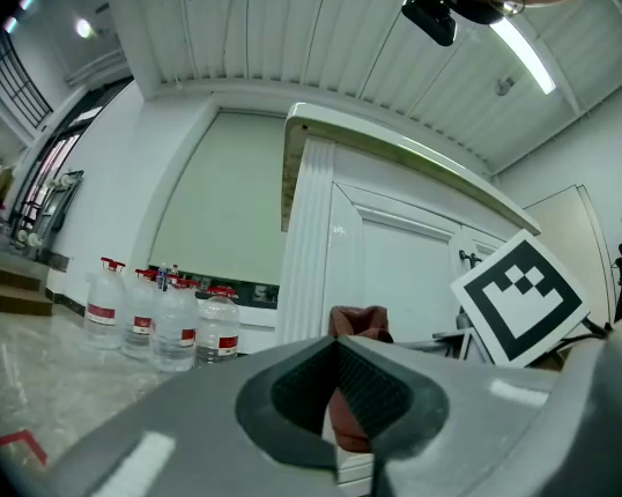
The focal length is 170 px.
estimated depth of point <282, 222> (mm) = 623
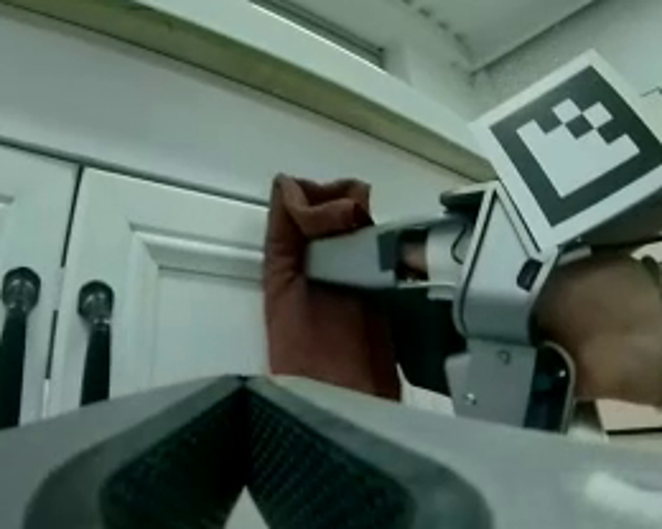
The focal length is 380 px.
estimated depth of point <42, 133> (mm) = 158
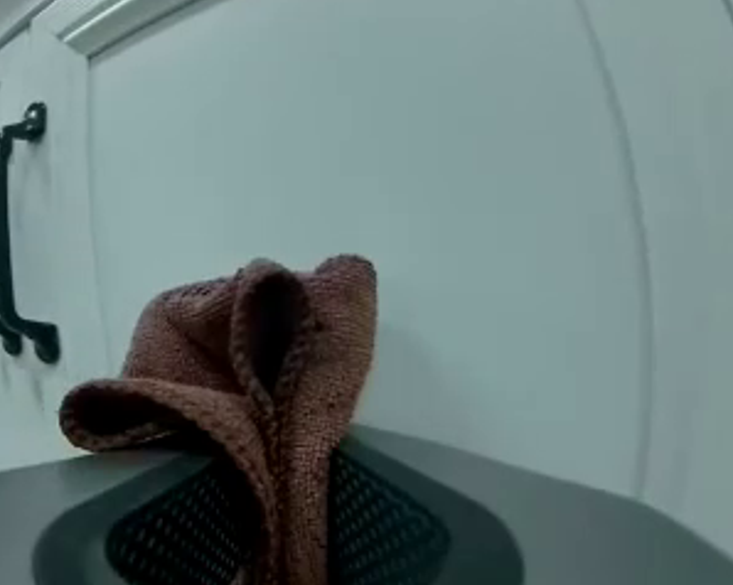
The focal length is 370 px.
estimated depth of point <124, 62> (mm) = 116
